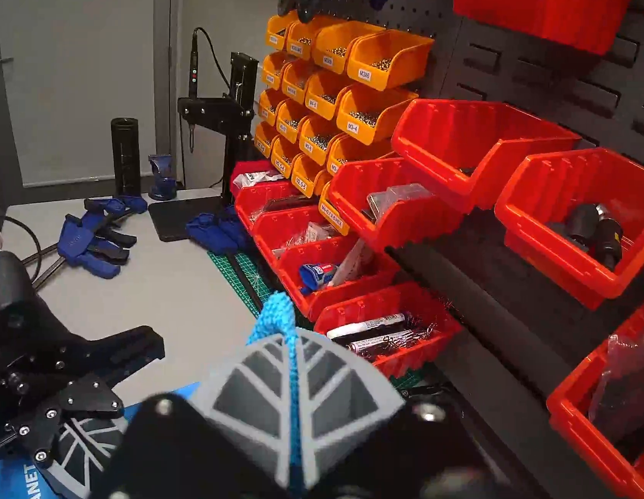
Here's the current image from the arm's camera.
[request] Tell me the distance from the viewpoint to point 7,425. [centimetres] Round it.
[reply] Roughly 17 cm from the viewpoint.
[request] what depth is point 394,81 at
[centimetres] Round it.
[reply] Close to 47 cm.
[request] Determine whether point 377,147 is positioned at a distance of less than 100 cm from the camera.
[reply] yes
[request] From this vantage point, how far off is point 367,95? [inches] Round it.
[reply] The camera is 22 in from point 367,95.
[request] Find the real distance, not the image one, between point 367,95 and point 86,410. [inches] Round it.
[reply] About 21 in.
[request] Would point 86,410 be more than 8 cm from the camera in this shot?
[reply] yes
